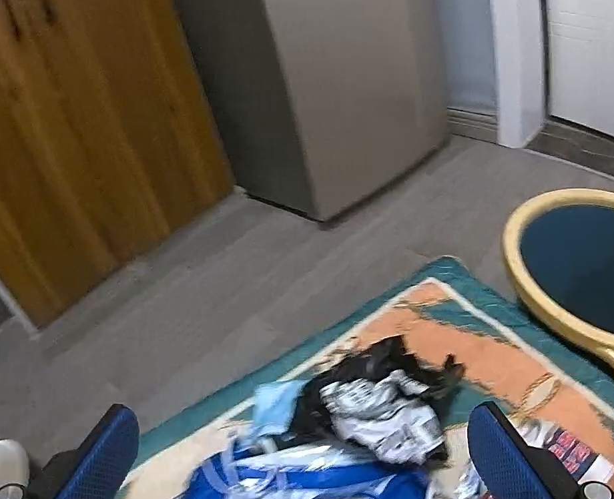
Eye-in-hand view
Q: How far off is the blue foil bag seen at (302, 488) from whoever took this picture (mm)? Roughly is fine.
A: Approx. 226 millimeters.
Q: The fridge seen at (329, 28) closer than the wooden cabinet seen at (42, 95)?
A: No.
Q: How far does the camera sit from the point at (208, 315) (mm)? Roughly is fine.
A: Approx. 803 millimeters.
